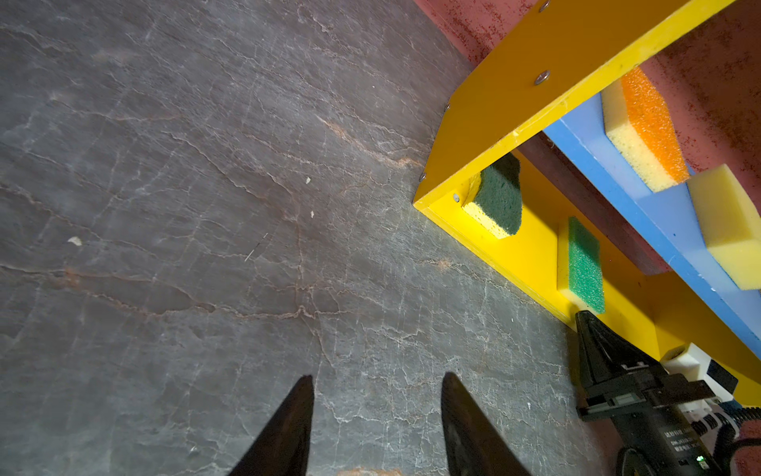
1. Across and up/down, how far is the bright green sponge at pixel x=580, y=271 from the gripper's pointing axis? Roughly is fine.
269 mm right / 109 mm down
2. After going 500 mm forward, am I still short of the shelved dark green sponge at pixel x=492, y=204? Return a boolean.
false
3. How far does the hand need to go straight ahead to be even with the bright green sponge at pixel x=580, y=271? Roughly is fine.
about 230 mm
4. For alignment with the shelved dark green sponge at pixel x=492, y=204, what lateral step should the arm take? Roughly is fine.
131 mm right
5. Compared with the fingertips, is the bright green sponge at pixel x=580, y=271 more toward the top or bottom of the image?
top
